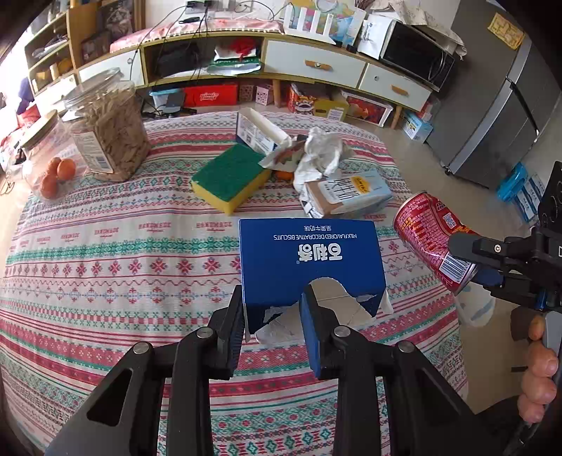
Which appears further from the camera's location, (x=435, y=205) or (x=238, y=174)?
(x=238, y=174)

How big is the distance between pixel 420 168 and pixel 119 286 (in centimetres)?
131.1

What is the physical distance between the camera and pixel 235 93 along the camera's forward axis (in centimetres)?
88.2

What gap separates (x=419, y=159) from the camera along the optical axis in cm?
99.8

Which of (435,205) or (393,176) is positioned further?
(393,176)

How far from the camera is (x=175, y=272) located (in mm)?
202

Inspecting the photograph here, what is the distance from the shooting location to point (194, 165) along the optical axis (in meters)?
0.275

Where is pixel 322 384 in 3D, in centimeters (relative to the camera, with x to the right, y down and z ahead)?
(4.6, 14.0, 16.7)

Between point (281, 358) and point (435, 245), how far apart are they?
0.539 ft

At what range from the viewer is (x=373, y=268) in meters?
0.111

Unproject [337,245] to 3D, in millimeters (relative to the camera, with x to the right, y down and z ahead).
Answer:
(33, 5, 112)

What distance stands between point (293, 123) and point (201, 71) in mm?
709

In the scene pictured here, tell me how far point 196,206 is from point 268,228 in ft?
0.546

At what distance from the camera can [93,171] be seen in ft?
0.738

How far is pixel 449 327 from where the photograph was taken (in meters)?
0.214

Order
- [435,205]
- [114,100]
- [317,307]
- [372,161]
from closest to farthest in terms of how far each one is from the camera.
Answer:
[317,307] → [435,205] → [114,100] → [372,161]

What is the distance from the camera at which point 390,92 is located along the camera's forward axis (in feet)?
2.770
